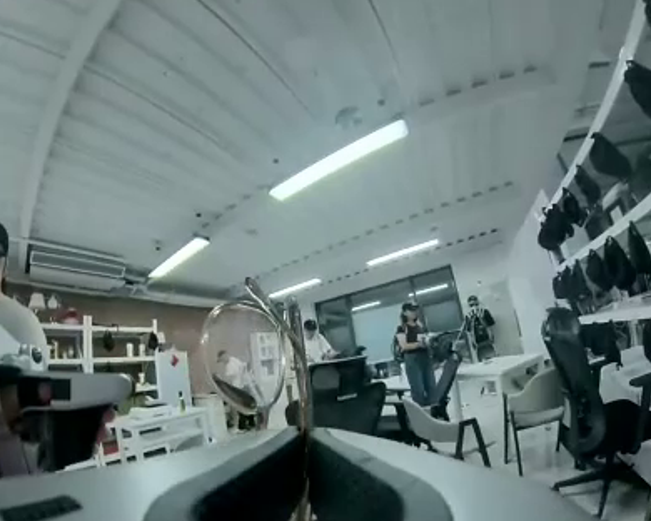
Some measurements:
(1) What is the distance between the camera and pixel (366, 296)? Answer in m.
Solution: 5.011 meters
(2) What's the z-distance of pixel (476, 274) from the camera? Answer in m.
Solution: 4.204 meters
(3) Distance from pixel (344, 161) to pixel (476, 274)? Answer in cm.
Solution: 356.1 centimeters
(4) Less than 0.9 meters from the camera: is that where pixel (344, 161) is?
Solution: no
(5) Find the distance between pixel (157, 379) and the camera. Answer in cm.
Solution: 287.3 centimeters
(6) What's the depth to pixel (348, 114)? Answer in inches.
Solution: 59.6 inches
